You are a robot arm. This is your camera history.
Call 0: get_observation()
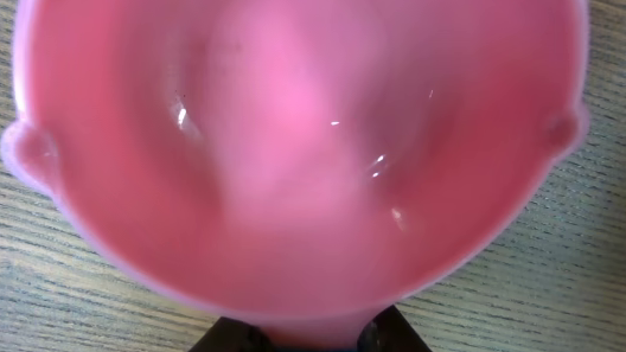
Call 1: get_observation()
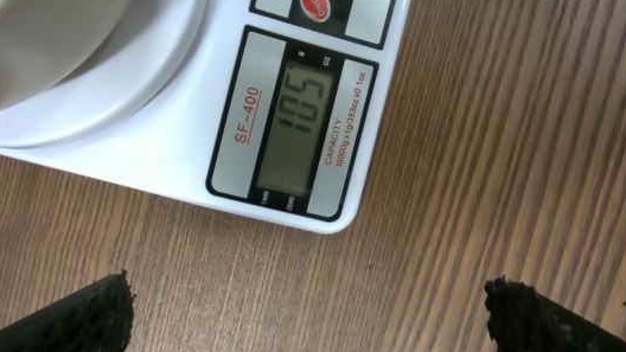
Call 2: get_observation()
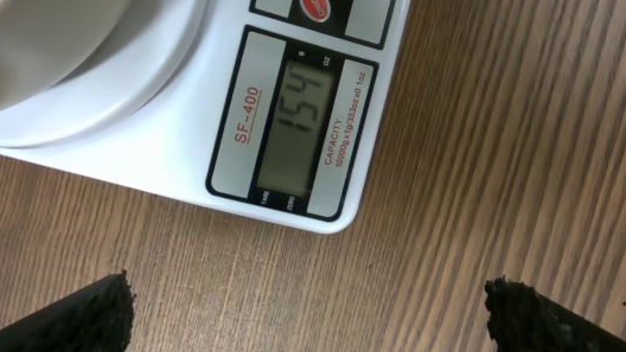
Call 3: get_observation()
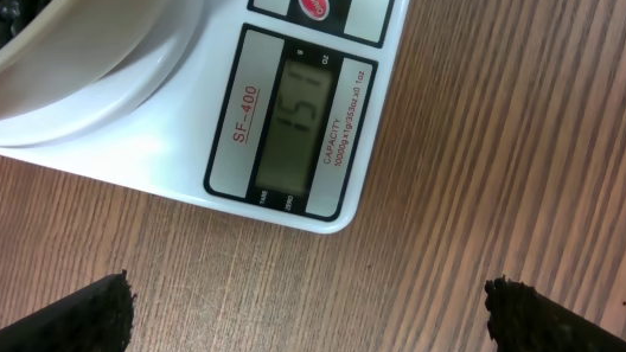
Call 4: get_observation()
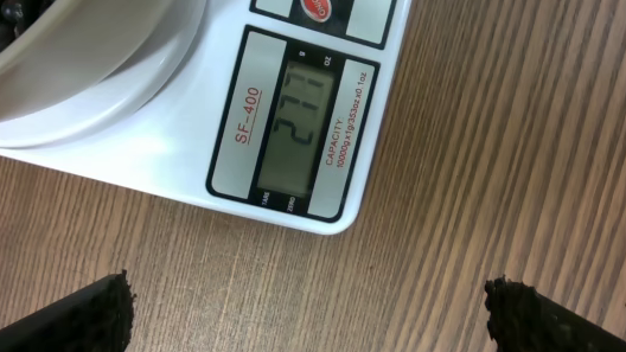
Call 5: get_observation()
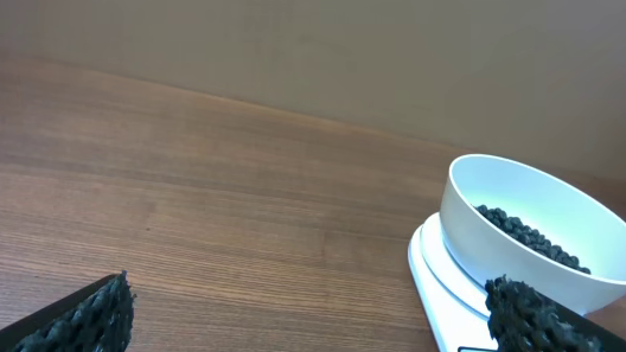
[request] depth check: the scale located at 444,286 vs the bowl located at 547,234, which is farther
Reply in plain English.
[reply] Comparing the scale located at 444,286 with the bowl located at 547,234, the object at greater depth is the bowl.
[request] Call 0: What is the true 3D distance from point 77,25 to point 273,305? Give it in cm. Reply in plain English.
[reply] distance from point 77,25 to point 273,305 is roughly 7.1 centimeters
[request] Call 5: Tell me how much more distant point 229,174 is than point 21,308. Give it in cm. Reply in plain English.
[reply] Behind point 21,308, at a greater camera distance, sits point 229,174, by 17.6 centimeters.
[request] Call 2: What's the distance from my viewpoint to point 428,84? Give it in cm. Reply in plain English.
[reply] The distance between the camera and point 428,84 comes out to 16.9 centimeters.
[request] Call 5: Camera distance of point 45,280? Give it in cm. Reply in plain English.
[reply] The camera is separated from point 45,280 by 27.0 centimeters.
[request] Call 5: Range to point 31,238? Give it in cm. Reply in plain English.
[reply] The distance from the camera to point 31,238 is 29.4 centimeters.
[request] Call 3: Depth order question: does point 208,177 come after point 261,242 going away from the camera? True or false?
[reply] false
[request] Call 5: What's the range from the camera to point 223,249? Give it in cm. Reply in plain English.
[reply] The distance between the camera and point 223,249 comes out to 33.4 centimeters.
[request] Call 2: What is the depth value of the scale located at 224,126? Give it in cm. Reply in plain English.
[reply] The scale located at 224,126 sits 15.1 centimeters from the camera.
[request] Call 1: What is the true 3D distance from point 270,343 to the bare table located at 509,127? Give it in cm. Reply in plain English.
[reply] The distance of point 270,343 from the bare table located at 509,127 is about 14.6 centimeters.
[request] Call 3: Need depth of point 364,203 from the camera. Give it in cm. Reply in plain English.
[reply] The z-distance from the camera to point 364,203 is 17.3 centimeters.
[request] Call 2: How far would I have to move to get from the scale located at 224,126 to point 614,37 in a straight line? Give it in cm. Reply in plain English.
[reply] The vector from the scale located at 224,126 to point 614,37 has a length of 17.6 centimeters.
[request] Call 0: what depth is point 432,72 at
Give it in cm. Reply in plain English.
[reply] The depth of point 432,72 is 8.6 centimeters.
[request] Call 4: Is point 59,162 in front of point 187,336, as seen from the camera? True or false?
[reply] true
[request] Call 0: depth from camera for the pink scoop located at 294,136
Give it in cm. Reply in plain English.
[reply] From where the picture was taken, the pink scoop located at 294,136 is about 8.9 centimeters away.
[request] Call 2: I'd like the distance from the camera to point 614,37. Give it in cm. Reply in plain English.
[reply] Point 614,37 lies at roughly 16.7 centimeters from the camera.
